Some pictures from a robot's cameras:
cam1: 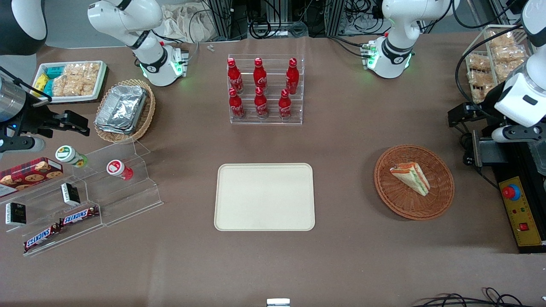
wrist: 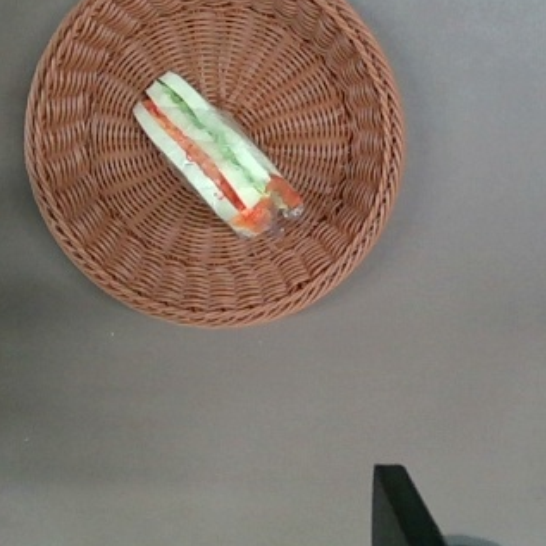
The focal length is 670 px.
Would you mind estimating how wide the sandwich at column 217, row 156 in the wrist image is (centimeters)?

5.1 centimeters

